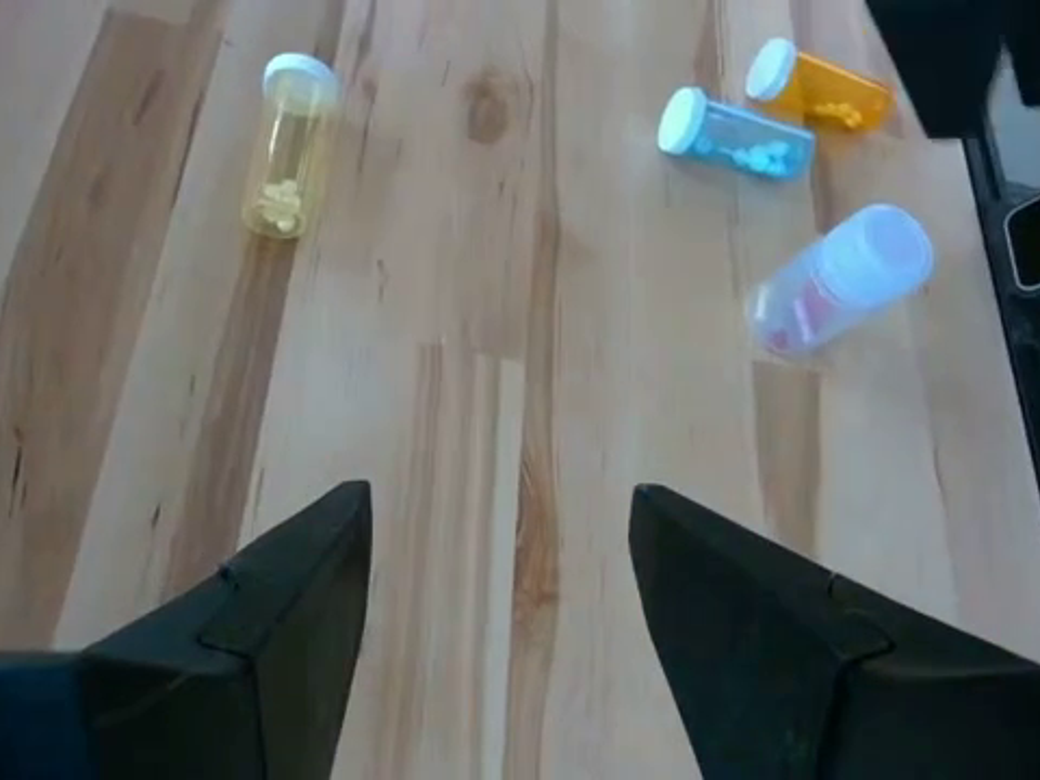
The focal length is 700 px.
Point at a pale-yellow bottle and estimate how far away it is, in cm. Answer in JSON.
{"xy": [289, 174], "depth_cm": 25.9}
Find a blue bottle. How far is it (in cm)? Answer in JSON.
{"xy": [733, 135], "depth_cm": 29.7}
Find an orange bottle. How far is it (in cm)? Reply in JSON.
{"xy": [815, 89], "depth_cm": 32.1}
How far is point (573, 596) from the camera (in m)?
0.232
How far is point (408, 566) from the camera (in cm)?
22.3
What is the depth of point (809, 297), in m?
0.257
